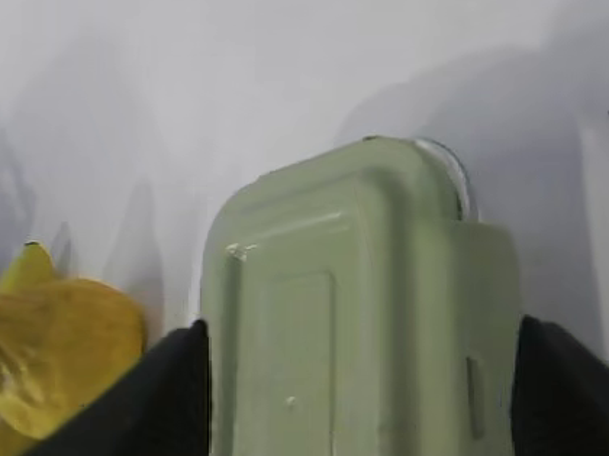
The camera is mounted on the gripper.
> Distance of the spot at x=392, y=32 from the lens?
The spot at x=392, y=32 lies at roughly 281 mm from the camera.
> Depth ordering question: the spot at x=492, y=12 in front of the spot at x=155, y=403 relative to the camera?
no
> How far back from the lens is the spot at x=250, y=333?
From the lens, the spot at x=250, y=333 is about 212 mm away.
